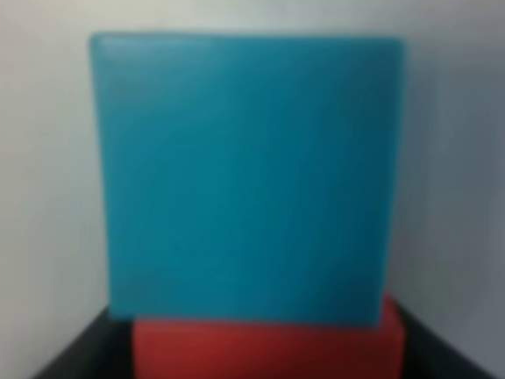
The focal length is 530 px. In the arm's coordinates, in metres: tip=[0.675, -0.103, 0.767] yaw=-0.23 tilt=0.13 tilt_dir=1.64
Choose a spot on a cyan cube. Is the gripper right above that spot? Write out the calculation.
Cyan cube: at (246, 178)
Going straight down, the gripper lands at: (237, 320)
Error right in the image: about 0.000 m
Error up in the image: about 0.040 m
Image right, in the arm's axes = (cos(yaw), sin(yaw)) = (cos(-0.23), sin(-0.23)) = (0.974, -0.228)
Image up, in the arm's axes = (-sin(yaw), cos(yaw)) = (0.228, 0.974)
Move = error right * image right + error up * image up = 0.000 * (0.974, -0.228) + 0.040 * (0.228, 0.974) = (0.009, 0.039) m
New position = tip + move = (0.675, -0.103) + (0.009, 0.039) = (0.684, -0.064) m
Length of the move = sqrt(0.009^2 + 0.039^2) = 0.040 m
Lined up (within 0.02 m)? 0.040 >= 0.02, so no
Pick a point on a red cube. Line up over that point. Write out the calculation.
Red cube: at (269, 359)
Going straight down, the gripper lands at: (237, 320)
Error right in the image: about 0.006 m
Error up in the image: about 0.006 m (measured in the arm's xy plane; from this camera angle, the point appears below the landing spot)
Image right, in the arm's axes = (cos(yaw), sin(yaw)) = (cos(-0.23), sin(-0.23)) = (0.974, -0.228)
Image up, in the arm's axes = (-sin(yaw), cos(yaw)) = (0.228, 0.974)
Move = error right * image right + error up * image up = 0.006 * (0.974, -0.228) + 0.006 * (0.228, 0.974) = (0.007, 0.004) m
New position = tip + move = (0.675, -0.103) + (0.007, 0.004) = (0.682, -0.099) m
Length of the move = sqrt(0.007^2 + 0.004^2) = 0.008 m
Lined up before moving (within 0.02 m)? 0.008 < 0.02, so yes
